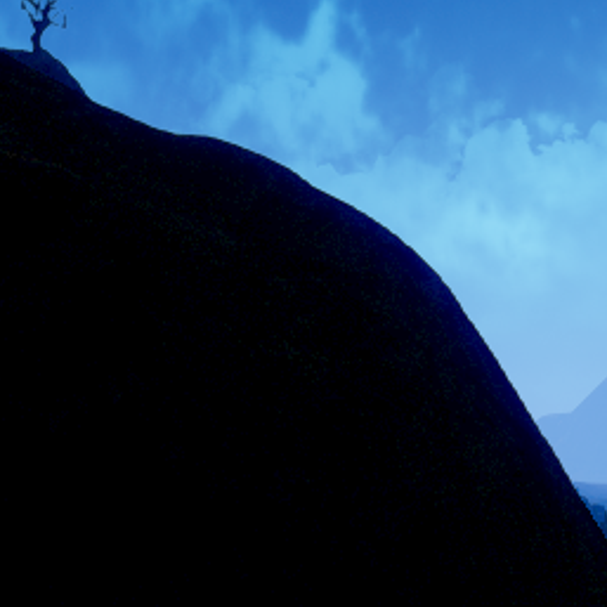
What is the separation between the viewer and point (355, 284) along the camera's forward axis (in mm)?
5896

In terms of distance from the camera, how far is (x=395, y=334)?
5.73 meters

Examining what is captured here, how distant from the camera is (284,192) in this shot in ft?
23.9

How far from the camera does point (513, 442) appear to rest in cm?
591

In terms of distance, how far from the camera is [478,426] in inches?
224

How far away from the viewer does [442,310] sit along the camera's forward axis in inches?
258

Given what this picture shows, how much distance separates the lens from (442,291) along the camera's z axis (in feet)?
22.6

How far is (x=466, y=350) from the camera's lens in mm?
6327
